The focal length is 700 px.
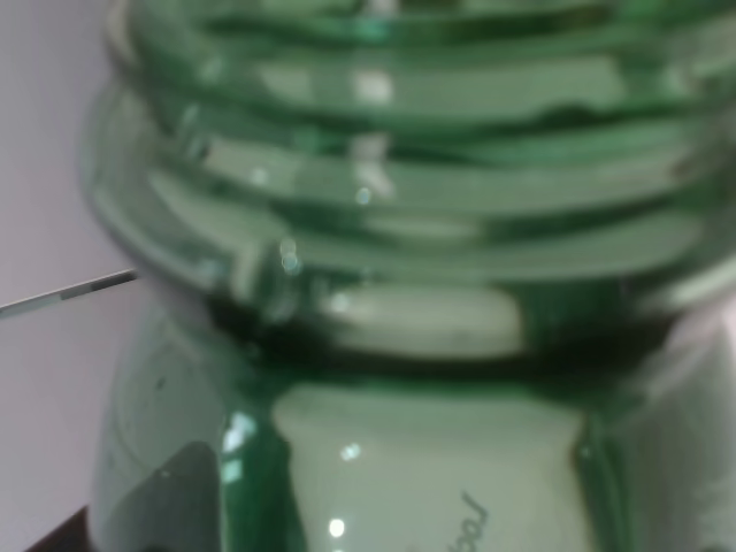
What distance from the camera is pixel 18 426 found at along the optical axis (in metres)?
0.36

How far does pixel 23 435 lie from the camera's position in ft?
1.18

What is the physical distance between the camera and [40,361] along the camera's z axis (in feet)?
1.20

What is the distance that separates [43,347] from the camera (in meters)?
0.37

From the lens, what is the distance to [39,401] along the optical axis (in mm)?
363

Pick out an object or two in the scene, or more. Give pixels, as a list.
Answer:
- bottle [403,289]

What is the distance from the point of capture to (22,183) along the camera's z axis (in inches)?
13.95

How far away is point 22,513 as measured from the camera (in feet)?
1.16
